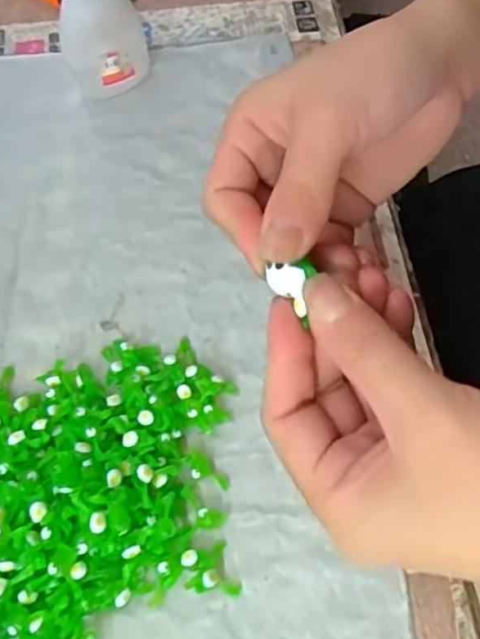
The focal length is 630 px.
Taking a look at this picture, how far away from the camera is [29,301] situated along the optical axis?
1.015ft

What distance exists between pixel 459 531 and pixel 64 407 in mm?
173

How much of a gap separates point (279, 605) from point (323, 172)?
168mm

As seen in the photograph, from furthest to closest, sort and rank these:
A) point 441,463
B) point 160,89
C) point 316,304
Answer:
1. point 160,89
2. point 316,304
3. point 441,463

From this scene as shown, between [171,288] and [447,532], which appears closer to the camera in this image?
[447,532]

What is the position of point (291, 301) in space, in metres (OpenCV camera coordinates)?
(0.016, -0.006, 0.202)

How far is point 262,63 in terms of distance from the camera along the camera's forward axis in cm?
35.9

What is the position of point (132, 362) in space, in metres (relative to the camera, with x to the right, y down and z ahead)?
(-0.047, 0.018, 0.288)

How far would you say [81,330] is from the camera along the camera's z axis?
11.99 inches

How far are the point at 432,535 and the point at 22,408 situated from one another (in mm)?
184

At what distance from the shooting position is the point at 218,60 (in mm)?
360

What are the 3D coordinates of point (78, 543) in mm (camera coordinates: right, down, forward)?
(-59, 82, 254)

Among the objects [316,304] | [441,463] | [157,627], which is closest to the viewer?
[441,463]

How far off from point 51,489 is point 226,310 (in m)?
0.105

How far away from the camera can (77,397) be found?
284 millimetres

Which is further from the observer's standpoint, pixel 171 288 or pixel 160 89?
pixel 160 89

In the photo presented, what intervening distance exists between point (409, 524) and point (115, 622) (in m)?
0.143

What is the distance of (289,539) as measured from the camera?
270mm

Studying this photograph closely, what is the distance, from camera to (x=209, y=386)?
0.931 feet

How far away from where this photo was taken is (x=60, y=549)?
0.253 m

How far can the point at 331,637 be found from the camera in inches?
10.15

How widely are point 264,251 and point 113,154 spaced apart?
0.178m

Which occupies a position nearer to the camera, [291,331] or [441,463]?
[441,463]
